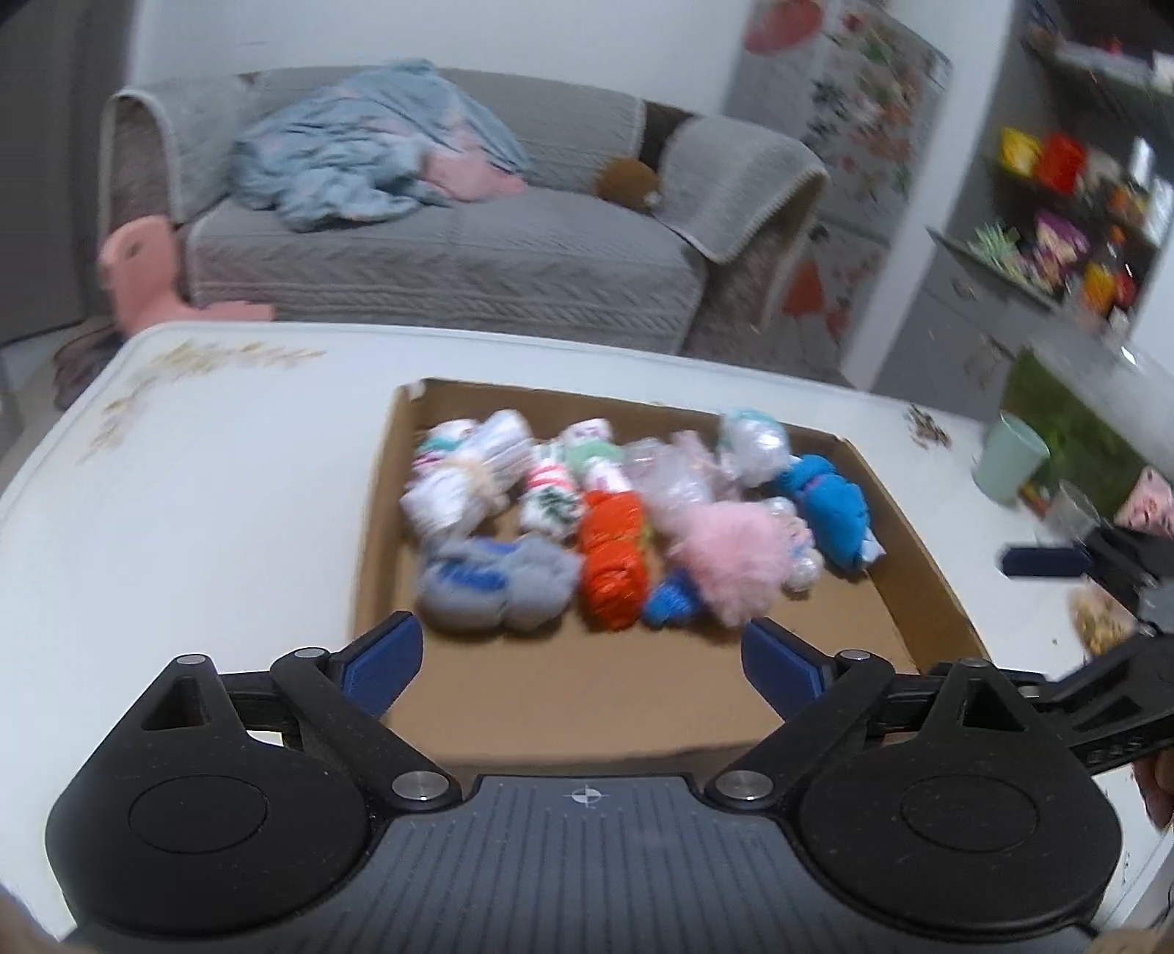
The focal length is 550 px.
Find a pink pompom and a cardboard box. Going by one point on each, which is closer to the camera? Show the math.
Pink pompom: at (731, 548), depth: about 26.0 cm
Cardboard box: at (572, 700), depth: about 23.4 cm
Depths: 23.4 < 26.0
Closer to the camera: cardboard box
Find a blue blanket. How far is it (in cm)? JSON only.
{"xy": [344, 153], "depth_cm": 93.2}
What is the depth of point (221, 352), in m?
0.39
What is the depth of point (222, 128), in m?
0.85
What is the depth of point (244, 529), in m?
0.26
